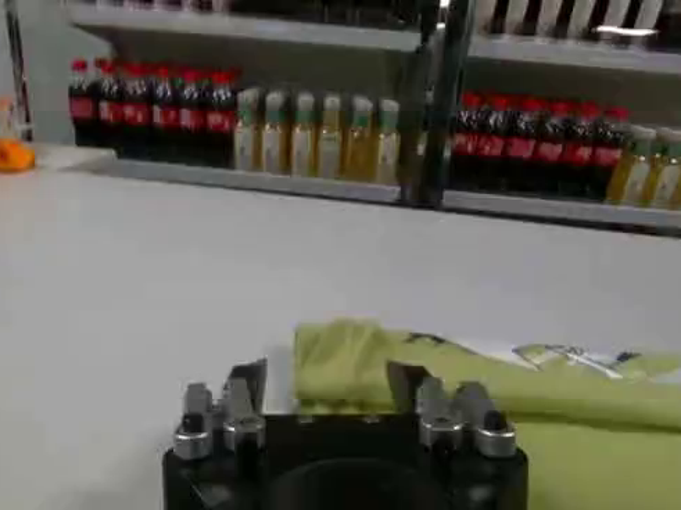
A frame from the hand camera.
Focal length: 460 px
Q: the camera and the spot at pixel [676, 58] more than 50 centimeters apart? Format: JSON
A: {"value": true}
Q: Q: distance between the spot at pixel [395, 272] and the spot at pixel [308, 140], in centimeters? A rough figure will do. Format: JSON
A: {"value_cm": 79}
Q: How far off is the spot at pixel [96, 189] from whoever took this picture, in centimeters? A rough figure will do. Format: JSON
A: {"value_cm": 61}
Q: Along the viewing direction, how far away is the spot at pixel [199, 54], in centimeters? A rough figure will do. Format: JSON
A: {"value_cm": 136}
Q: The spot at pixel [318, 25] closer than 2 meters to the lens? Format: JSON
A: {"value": true}
